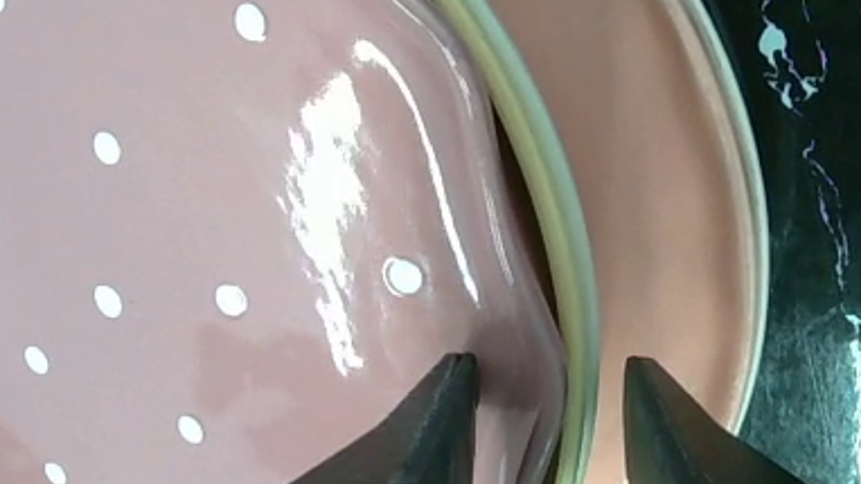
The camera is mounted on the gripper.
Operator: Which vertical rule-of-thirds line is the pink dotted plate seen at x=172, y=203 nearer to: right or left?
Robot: left
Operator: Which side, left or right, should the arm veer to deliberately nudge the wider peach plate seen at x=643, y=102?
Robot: right
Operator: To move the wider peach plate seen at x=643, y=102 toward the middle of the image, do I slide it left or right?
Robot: left
